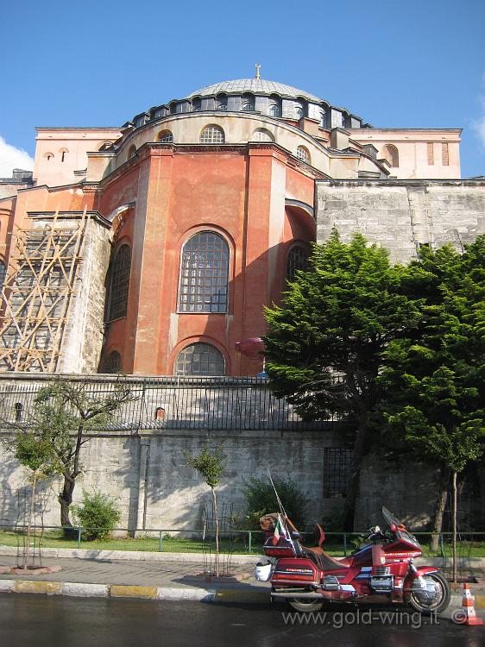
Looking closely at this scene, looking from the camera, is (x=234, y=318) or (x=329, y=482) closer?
(x=329, y=482)

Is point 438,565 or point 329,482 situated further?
point 329,482

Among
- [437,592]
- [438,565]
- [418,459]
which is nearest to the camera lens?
[437,592]

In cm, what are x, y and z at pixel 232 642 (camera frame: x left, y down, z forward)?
(10, 306, 669)

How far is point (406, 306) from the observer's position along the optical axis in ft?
47.1

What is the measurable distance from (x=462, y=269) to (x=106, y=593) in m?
9.36

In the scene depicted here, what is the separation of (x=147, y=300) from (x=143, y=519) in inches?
413

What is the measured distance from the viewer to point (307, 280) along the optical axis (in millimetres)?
15812

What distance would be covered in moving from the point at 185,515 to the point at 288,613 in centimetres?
716

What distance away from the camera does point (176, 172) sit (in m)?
26.4

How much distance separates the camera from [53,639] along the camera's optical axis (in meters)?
6.53

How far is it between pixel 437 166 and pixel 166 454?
109 ft

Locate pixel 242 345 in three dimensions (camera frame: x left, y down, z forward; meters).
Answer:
(0.01, 0.70, 22.23)

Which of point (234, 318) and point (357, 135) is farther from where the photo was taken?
point (357, 135)

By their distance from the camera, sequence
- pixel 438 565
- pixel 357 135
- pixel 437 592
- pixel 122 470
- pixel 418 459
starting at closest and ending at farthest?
pixel 437 592
pixel 438 565
pixel 418 459
pixel 122 470
pixel 357 135

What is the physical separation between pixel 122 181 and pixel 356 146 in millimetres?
14403

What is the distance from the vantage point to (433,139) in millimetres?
43781

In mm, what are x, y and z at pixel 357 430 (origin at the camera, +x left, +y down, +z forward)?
(-2505, 2336, 15141)

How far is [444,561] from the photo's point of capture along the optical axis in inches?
445

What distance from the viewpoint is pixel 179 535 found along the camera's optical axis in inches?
600

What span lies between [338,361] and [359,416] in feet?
4.24

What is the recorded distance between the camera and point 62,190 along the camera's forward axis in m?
31.1

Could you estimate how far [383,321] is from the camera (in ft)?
47.4
